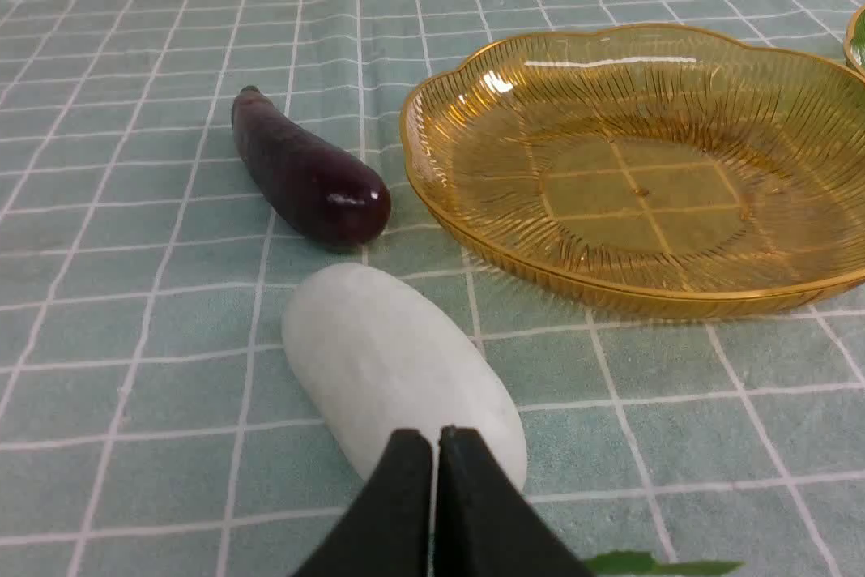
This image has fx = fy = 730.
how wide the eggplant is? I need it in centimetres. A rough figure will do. The eggplant: about 4 cm.
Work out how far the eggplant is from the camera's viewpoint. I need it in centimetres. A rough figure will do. The eggplant sits about 33 cm away.
